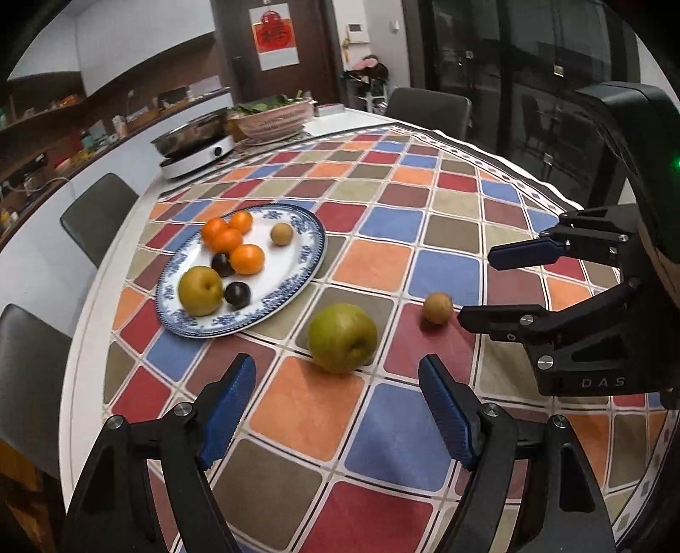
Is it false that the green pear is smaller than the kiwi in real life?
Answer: yes
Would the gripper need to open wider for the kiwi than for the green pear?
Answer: no
